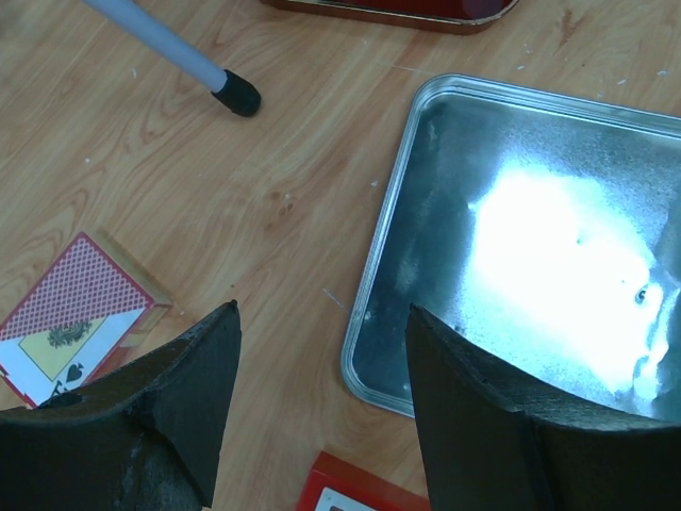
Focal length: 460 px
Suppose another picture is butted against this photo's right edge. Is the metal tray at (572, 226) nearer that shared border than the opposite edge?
yes
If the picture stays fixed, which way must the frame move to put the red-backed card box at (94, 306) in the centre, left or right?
left
